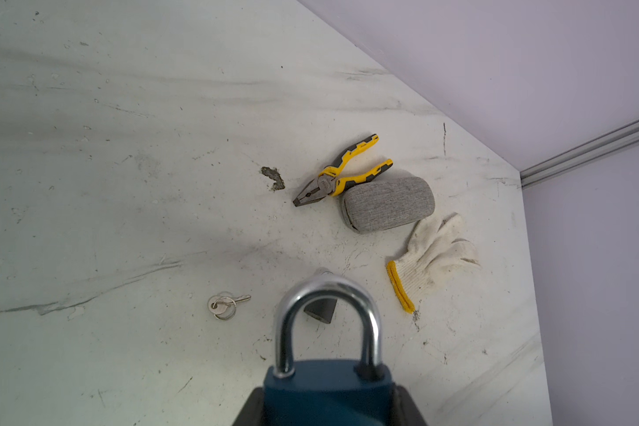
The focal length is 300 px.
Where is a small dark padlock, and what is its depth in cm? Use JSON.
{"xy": [327, 398], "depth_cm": 8.1}
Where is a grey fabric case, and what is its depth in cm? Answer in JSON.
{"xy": [380, 205], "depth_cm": 36.8}
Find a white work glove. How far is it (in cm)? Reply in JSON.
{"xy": [439, 253], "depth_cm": 44.7}
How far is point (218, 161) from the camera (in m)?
0.306
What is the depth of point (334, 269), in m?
0.350
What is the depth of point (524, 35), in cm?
45.9
